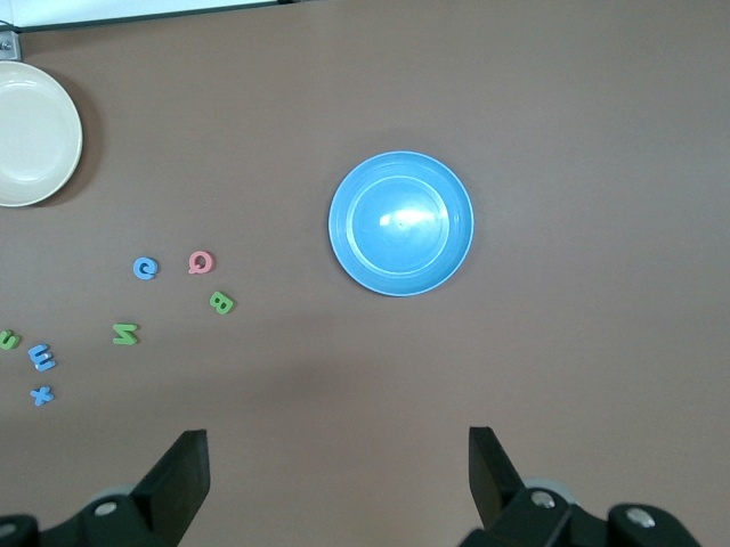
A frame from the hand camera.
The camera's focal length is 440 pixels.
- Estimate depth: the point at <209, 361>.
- About 637 mm.
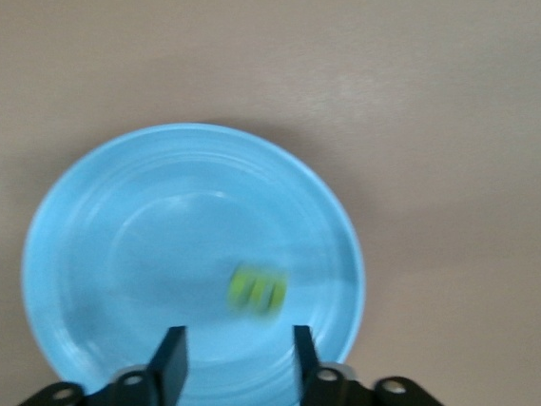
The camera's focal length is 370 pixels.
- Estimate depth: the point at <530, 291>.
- About 251 mm.
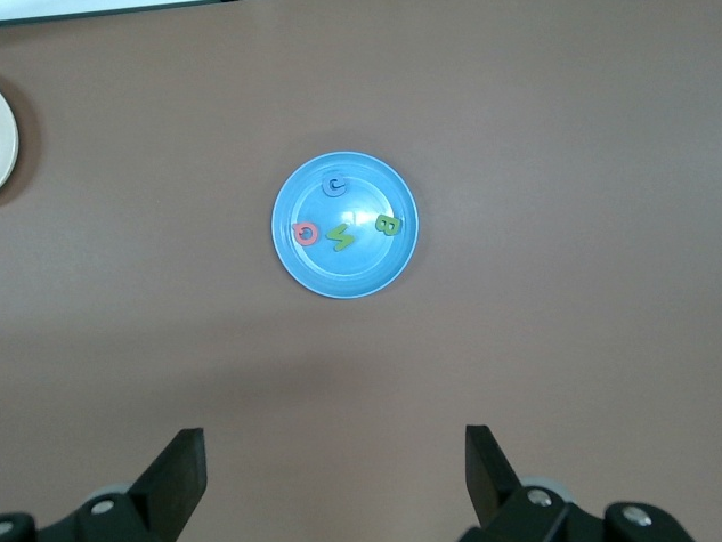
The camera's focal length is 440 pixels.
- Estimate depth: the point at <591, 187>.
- About 620 mm.
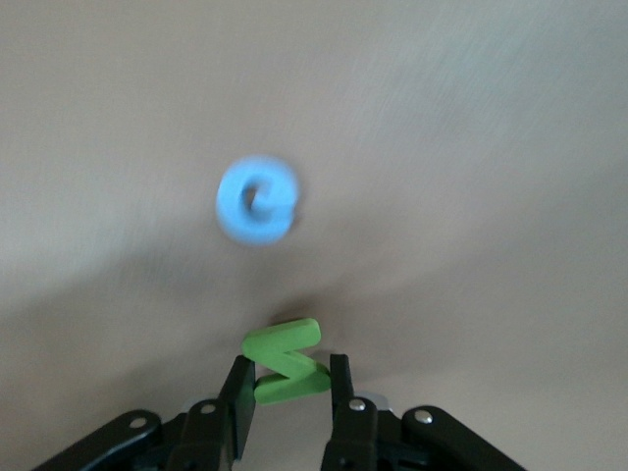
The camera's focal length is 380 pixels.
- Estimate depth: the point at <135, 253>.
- About 161 mm.
